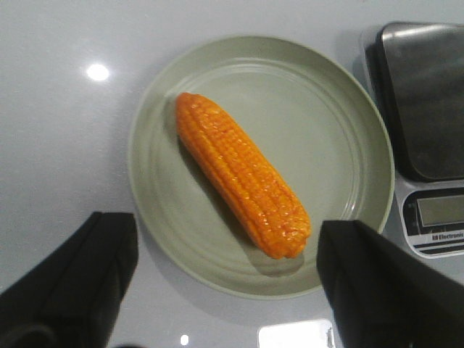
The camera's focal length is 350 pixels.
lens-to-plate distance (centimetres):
29.6
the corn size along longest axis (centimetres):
13.4
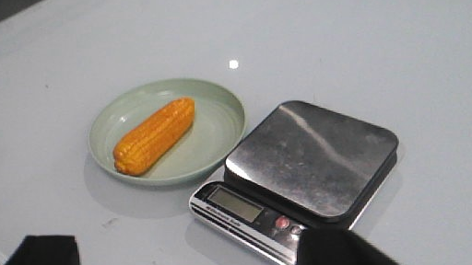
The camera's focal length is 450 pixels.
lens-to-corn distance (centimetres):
50.8
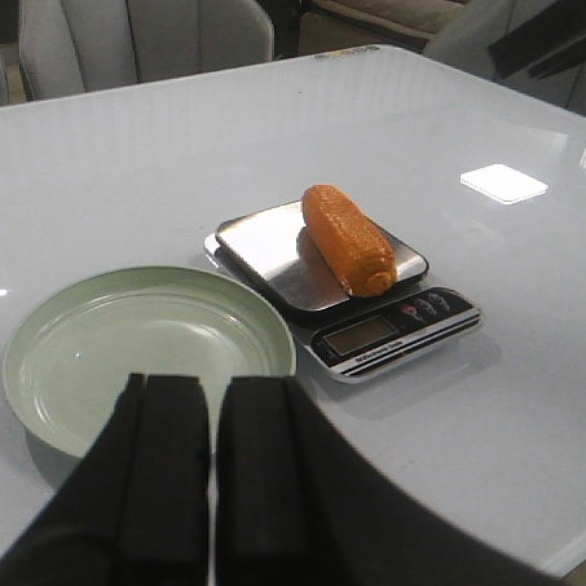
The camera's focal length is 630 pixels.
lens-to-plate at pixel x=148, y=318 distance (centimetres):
49.5
